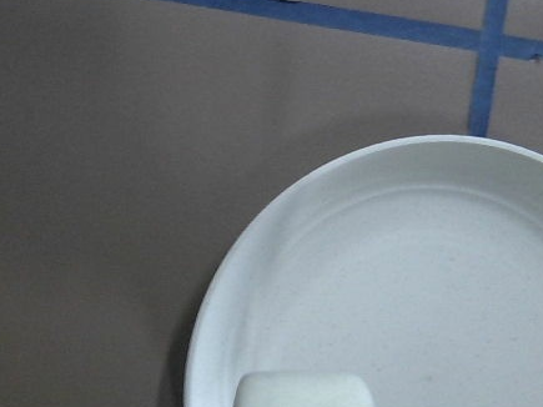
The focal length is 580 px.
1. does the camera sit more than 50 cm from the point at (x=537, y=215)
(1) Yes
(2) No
2
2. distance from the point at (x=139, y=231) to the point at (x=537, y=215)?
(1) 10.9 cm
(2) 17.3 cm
2
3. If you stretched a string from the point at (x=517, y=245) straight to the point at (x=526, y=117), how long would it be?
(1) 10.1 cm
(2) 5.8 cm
2
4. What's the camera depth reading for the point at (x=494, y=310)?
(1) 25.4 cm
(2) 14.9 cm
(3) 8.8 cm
1
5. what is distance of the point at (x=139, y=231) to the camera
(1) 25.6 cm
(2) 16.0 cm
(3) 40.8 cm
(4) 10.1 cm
1
